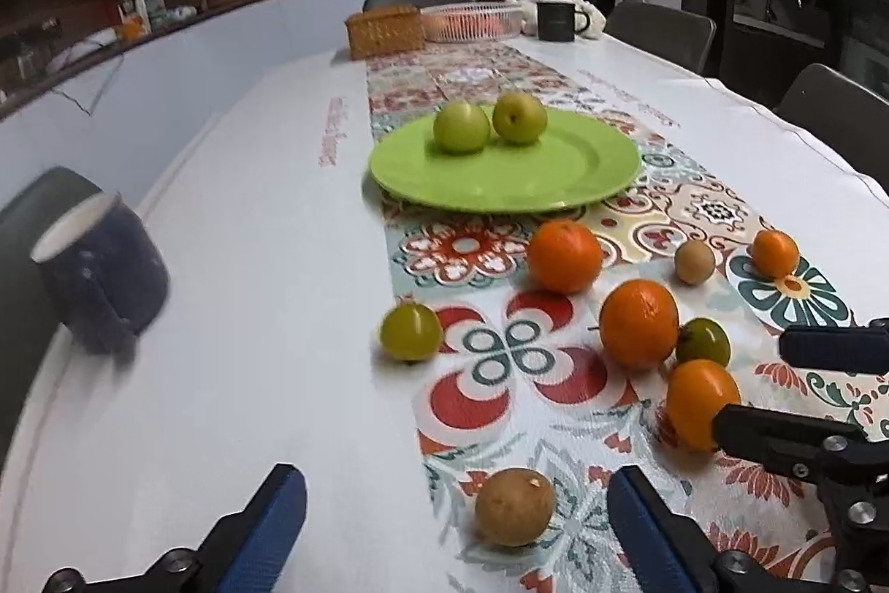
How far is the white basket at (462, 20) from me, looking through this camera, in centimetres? 77.9 cm
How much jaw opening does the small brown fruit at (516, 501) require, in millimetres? 26 mm
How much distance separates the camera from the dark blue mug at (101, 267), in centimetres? 20.6 cm
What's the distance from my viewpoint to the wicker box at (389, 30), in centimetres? 73.6 cm
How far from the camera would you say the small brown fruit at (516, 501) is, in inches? 5.5 in
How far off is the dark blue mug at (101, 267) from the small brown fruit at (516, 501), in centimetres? 26.2 cm
